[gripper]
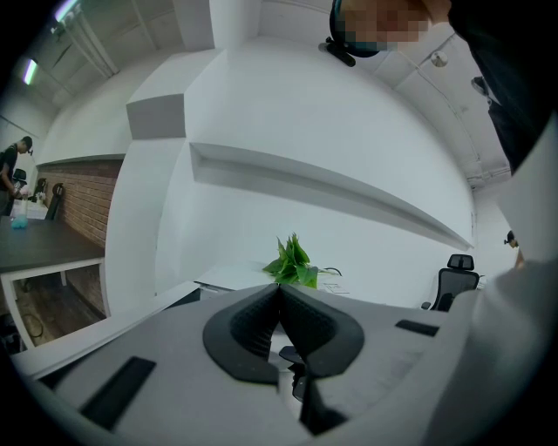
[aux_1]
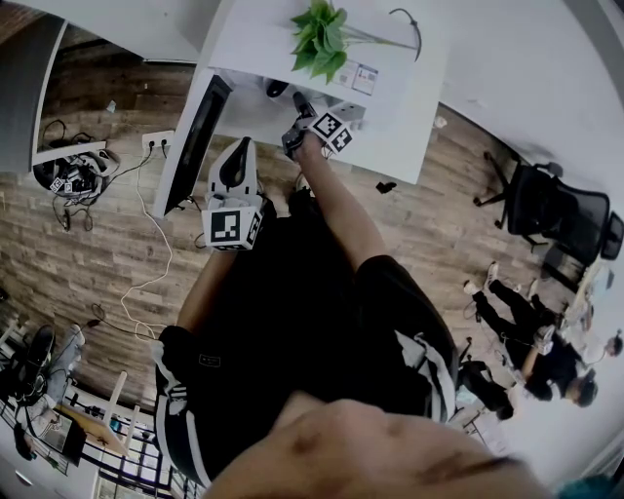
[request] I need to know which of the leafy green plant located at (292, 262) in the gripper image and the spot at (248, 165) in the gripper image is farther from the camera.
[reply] spot at (248, 165) in the gripper image
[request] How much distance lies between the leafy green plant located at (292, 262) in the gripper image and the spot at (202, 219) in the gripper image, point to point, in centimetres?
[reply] 54.6
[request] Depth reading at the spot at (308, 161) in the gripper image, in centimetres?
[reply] 56.2
